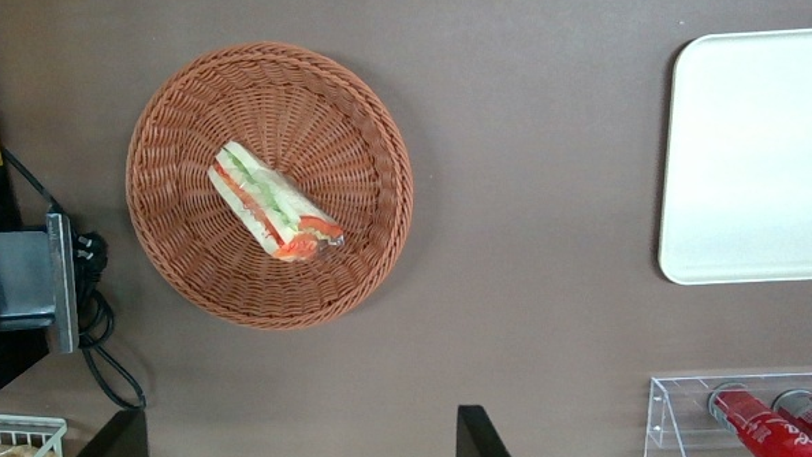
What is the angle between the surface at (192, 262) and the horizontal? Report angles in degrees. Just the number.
52
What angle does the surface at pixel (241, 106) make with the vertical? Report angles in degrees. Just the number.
88
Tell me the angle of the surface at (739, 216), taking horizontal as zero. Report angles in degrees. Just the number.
1
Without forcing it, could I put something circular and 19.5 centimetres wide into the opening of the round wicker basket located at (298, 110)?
Yes.
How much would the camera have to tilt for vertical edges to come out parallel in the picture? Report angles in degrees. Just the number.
76
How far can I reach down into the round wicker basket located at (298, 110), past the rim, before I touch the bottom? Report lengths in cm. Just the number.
4.3
